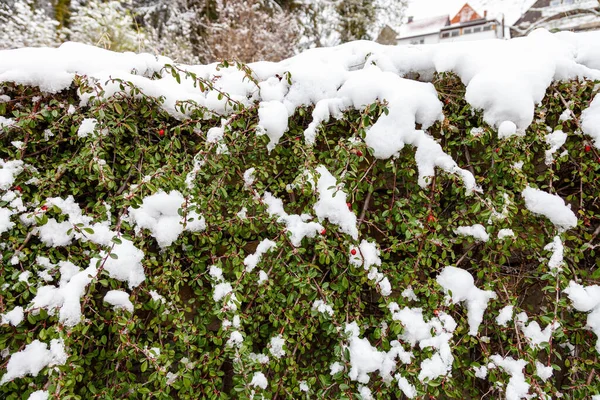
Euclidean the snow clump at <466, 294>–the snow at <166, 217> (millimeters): 484
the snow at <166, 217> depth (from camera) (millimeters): 610
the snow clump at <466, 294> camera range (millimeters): 608
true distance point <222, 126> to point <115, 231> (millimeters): 233
